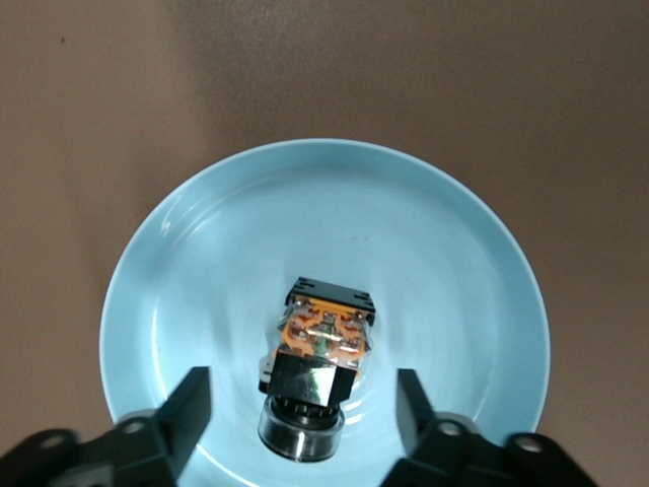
EE-frame delta to the blue plate at pixel (325, 203) (cm; count right and down and forward as positive):
0.9, -8.0, 0.5
the orange switch at pixel (322, 345) vertical alignment error from the gripper axis, hand camera (cm; use signs: + is down):
-2.7
the orange switch at pixel (322, 345) offset from gripper (L/R) (cm; use signs: + is right):
0.9
